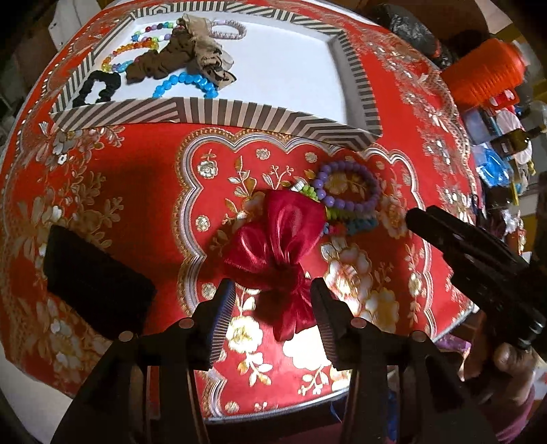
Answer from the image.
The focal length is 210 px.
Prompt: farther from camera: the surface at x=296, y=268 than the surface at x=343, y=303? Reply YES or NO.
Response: YES

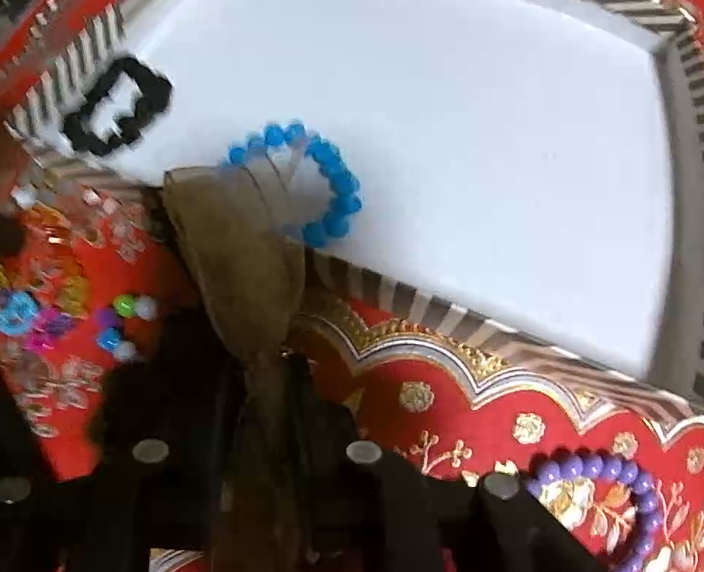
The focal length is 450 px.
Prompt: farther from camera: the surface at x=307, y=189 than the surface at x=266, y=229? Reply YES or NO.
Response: YES

